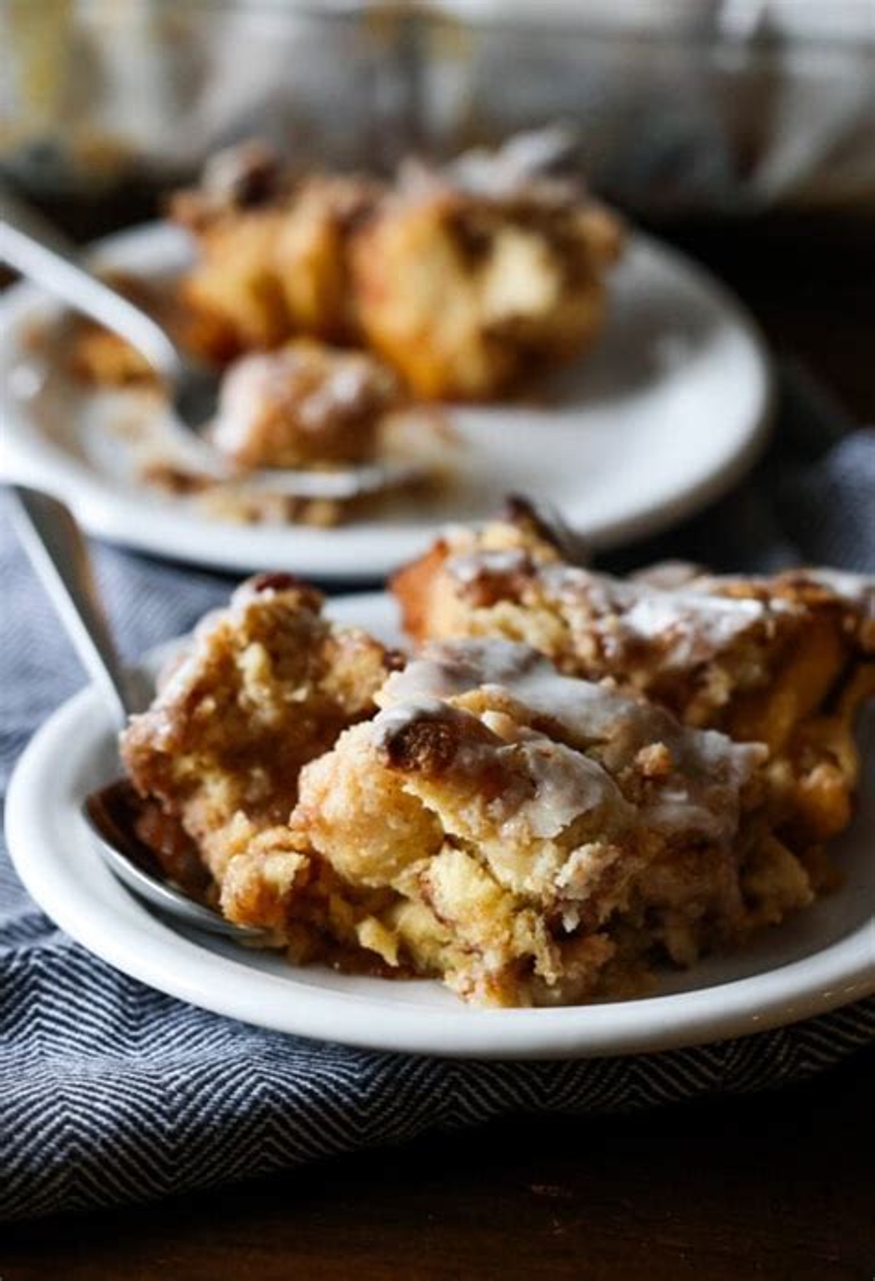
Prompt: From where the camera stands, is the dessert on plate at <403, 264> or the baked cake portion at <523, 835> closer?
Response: the baked cake portion

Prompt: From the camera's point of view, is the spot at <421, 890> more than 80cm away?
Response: no

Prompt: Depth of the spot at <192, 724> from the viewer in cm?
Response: 50.7cm

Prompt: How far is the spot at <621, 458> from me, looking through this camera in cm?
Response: 74.9cm

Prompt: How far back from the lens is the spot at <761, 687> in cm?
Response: 53.7cm

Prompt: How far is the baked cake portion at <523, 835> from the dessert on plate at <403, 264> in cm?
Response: 31.9cm

